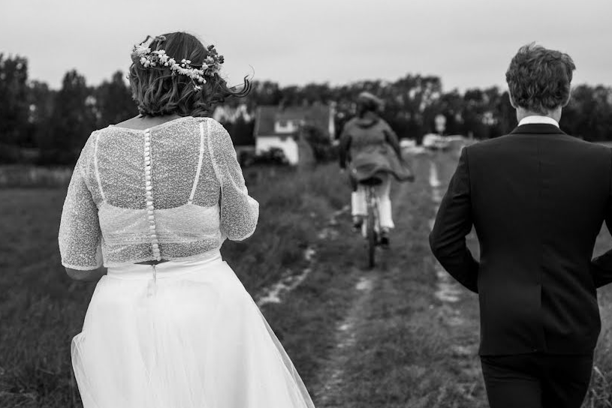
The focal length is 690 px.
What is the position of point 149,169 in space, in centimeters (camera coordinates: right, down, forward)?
(-56, -13, 248)

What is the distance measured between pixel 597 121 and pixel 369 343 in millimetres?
50125

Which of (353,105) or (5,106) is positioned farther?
(353,105)

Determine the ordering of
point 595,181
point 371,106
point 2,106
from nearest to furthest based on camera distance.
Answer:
point 595,181, point 371,106, point 2,106

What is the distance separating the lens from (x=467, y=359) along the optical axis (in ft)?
17.2

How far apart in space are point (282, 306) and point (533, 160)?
4498mm

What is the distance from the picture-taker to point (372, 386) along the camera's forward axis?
15.8 ft

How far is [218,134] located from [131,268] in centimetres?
61

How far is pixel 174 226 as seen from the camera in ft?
8.36

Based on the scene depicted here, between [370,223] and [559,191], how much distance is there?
6423mm

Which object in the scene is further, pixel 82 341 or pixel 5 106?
pixel 5 106

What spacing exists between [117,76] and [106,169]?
4970 centimetres

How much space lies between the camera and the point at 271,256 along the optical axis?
8425mm

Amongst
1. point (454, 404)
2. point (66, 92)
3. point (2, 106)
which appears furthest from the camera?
point (66, 92)

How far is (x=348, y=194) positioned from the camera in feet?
53.4

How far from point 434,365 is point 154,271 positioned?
3055mm

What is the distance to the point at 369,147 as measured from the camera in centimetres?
951

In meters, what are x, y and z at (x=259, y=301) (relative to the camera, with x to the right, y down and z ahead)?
(-0.47, 0.98, 6.97)

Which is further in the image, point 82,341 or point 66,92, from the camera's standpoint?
point 66,92

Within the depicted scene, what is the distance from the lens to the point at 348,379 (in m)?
5.04

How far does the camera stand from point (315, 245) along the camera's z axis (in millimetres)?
10050

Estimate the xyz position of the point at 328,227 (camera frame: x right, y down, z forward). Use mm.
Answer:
(387, 406, 11827)

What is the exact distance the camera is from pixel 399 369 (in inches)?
197
